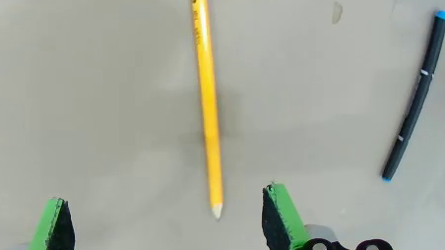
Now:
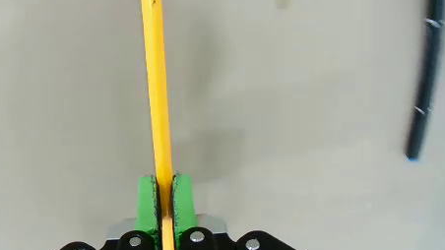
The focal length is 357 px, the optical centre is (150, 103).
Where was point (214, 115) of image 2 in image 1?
[262, 86]
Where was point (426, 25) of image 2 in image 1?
[420, 74]
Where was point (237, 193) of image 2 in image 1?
[255, 161]
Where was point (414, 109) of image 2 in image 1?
[396, 137]
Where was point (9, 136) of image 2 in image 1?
[94, 48]
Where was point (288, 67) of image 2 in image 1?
[323, 68]
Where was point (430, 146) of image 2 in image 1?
[399, 174]
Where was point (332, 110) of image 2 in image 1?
[341, 113]
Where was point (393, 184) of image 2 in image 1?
[365, 198]
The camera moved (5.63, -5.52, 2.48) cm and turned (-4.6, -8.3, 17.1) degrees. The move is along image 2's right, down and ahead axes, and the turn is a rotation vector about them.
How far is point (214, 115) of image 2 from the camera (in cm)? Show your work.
Match in image 1: (262, 86)
Lens distortion: too large to triangulate
Estimated depth ≈ 16.6 cm
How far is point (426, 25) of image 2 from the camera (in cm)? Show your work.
Match in image 1: (420, 74)
Lens distortion: too large to triangulate
Estimated depth ≈ 14.7 cm
